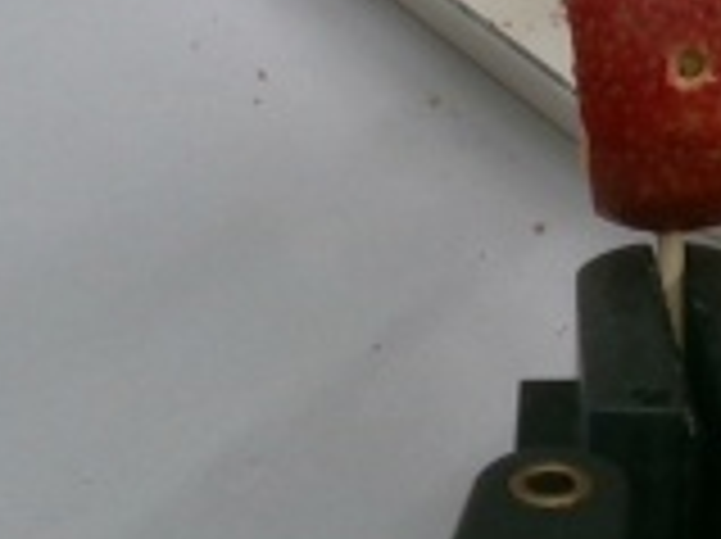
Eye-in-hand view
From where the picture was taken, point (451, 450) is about 13.7 cm away.
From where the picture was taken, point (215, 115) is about 17.6 cm away.
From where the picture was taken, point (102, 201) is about 16.7 cm away.
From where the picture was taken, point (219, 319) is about 15.3 cm away.
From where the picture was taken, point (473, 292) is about 15.2 cm away.
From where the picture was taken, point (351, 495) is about 13.5 cm away.
